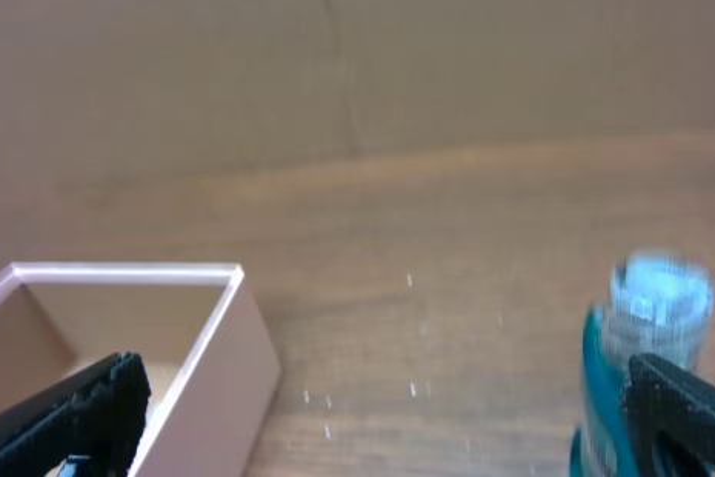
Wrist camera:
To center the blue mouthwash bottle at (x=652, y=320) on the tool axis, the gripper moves 9.1 cm right and 3.4 cm down.
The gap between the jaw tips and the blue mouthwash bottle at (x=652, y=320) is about 11.5 cm.
